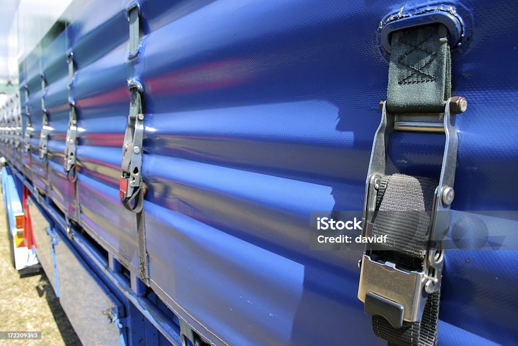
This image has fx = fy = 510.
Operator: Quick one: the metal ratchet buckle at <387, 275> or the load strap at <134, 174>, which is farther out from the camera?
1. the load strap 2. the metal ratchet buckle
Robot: 1
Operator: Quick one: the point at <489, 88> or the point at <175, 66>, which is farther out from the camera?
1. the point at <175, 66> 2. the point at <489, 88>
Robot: 1
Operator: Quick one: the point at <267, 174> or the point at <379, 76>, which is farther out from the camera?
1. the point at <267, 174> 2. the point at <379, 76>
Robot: 1
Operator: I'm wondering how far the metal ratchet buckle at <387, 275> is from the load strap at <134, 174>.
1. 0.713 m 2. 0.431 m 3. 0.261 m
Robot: 2
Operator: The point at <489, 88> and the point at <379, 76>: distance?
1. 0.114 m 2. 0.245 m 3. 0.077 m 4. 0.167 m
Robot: 3
